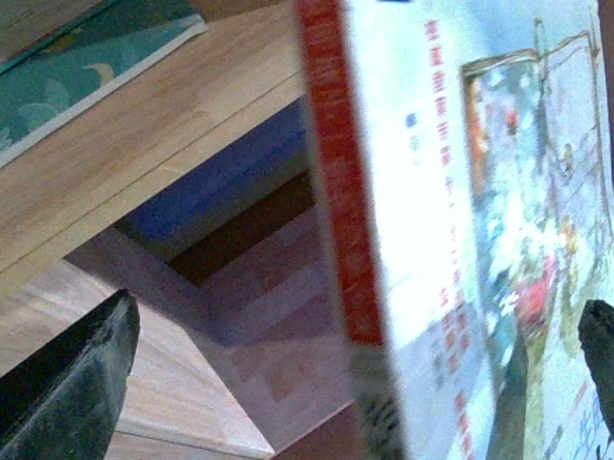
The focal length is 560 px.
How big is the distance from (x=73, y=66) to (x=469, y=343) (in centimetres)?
26.3

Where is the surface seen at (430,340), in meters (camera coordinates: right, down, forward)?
(0.019, 0.017, 0.088)

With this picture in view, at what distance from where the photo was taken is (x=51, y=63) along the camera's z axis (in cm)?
29.5

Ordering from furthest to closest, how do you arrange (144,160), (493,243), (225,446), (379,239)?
(225,446) > (144,160) > (493,243) > (379,239)

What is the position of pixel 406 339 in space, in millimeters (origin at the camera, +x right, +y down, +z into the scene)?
(14, 16, 82)

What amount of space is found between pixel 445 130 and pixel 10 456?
78mm

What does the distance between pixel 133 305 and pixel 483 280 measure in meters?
0.066

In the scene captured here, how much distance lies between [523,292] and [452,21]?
6.2 cm

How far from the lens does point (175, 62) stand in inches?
10.75

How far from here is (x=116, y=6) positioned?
30.2cm

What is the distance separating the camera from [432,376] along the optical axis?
0.089 m

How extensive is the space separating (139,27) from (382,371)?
263 millimetres

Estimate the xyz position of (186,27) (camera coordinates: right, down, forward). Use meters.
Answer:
(-0.060, -0.102, 0.274)

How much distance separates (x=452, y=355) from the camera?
9.5 cm

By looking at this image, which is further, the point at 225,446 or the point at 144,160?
the point at 225,446

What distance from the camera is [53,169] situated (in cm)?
26.3

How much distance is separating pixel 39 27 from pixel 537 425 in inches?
11.96

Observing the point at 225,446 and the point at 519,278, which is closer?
the point at 519,278

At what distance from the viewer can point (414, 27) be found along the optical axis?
0.086 m

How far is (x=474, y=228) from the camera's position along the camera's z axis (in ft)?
0.345

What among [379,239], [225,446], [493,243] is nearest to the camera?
[379,239]

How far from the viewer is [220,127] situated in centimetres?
26.5

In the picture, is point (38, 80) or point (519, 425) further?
point (38, 80)
